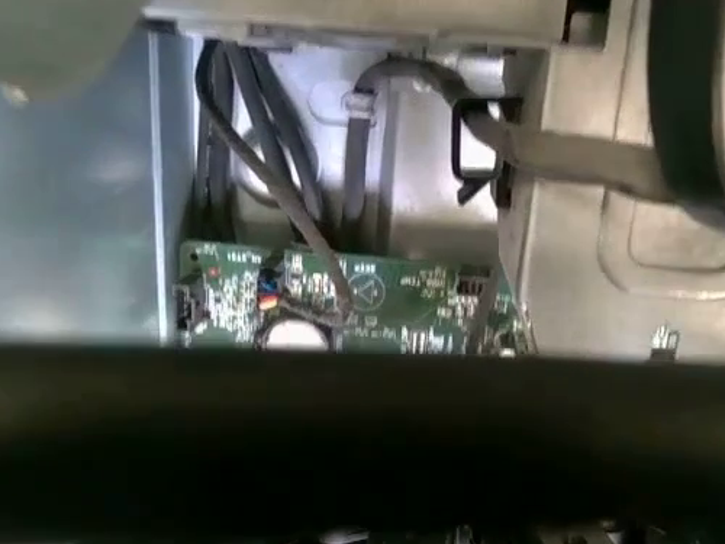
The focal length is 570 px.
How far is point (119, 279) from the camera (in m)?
0.154
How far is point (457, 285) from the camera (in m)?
0.179
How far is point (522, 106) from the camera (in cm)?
10.0
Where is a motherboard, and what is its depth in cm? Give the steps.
Location: (413, 305)
Edge pixels: (174, 292), (475, 313)
Apparent span = sqrt((475 - 174)^2 + (313 - 292)^2) = 302 px
Physical span ≈ 9.5 cm
Depth = focal length * physical span / apparent span = 570 * 9.5 / 302 = 17.9 cm
